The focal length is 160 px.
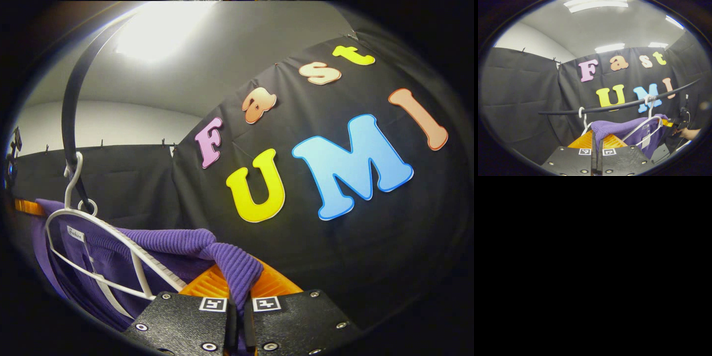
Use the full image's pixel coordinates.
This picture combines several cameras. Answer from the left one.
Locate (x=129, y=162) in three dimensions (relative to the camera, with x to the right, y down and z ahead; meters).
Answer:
(-0.834, -0.142, 1.024)

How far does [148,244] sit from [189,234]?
1.70 inches

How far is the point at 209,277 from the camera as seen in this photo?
98mm

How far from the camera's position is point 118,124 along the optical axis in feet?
5.15

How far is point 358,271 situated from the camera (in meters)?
0.27

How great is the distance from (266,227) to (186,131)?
2380 mm

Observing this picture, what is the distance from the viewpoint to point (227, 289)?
84 millimetres

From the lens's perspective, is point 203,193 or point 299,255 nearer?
point 299,255

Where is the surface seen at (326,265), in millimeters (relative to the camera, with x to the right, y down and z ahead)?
(259, 287, 342)

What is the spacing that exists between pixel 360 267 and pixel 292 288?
1.338 feet

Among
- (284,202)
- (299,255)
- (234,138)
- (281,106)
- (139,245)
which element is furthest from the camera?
(234,138)

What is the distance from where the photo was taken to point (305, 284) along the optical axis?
361mm

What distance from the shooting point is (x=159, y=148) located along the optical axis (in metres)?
1.31

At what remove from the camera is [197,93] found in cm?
204.6

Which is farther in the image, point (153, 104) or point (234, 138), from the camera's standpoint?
point (153, 104)

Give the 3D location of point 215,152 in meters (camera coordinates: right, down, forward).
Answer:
(-0.125, -0.176, 0.930)

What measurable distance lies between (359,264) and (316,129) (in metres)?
0.52

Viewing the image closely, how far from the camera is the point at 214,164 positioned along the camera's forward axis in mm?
910

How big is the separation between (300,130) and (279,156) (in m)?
0.14

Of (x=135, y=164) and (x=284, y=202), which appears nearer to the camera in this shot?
(x=284, y=202)

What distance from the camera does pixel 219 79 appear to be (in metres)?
1.88

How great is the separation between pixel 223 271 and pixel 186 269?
5.3 centimetres

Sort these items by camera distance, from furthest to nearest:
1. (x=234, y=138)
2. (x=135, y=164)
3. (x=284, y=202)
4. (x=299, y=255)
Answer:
1. (x=135, y=164)
2. (x=234, y=138)
3. (x=284, y=202)
4. (x=299, y=255)
